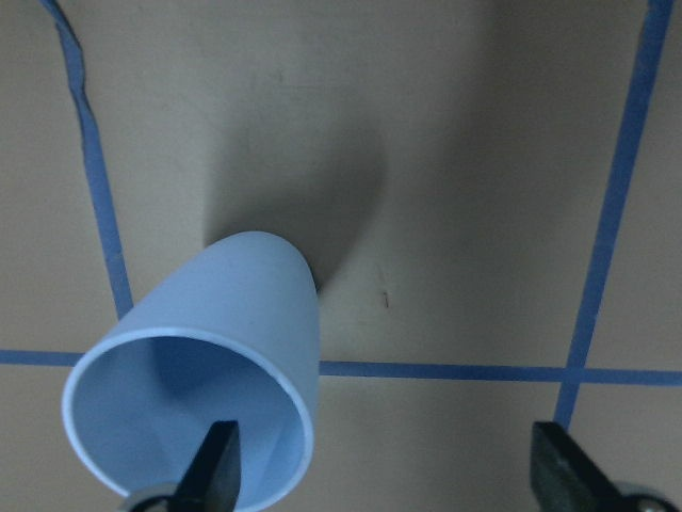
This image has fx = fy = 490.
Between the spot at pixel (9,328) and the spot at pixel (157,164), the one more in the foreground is the spot at pixel (157,164).
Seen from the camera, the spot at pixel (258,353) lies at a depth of 5.5 in.
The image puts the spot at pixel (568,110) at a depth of 7.7 in.
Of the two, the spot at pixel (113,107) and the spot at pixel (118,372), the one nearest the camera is the spot at pixel (118,372).
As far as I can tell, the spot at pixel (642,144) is 7.9 in from the camera.
